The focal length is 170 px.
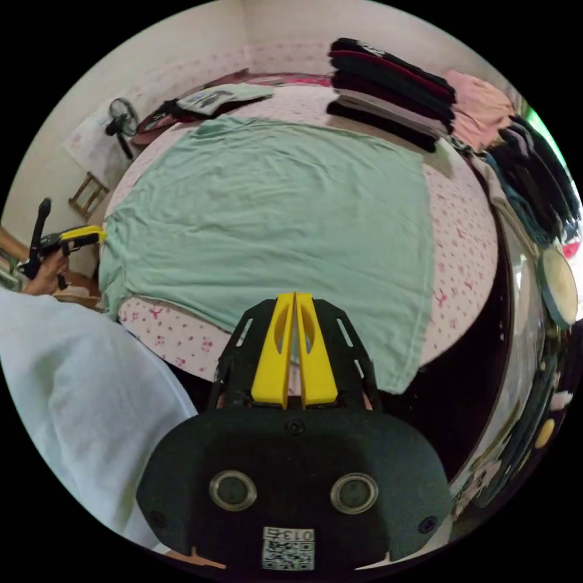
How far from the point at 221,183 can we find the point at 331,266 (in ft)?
0.906

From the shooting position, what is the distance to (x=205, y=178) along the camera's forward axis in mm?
293

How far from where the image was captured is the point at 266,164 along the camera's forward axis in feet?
0.958

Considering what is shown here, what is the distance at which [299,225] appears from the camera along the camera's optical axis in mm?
250

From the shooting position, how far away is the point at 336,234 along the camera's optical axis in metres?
0.243

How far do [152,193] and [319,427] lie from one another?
53.6cm

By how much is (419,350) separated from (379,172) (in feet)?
1.151

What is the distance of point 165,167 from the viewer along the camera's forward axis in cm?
32.6

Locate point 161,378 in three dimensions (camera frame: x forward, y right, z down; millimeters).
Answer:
(203, -208, 133)

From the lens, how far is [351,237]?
24.1 cm

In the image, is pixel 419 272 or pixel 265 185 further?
pixel 265 185

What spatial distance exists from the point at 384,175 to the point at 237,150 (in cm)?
34.5

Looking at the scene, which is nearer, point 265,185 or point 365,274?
point 365,274

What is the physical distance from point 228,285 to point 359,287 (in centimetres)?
18.3

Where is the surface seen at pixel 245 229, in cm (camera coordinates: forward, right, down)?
(25.2, -7.5, -10.2)

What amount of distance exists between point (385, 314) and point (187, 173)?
508mm

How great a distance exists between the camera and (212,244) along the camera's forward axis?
24.9 centimetres

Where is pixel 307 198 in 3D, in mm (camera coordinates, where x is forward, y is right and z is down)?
(263, 26, -164)

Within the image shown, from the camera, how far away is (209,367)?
8.16 inches

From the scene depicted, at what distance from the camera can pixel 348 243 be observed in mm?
239

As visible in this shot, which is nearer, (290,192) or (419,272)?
(419,272)
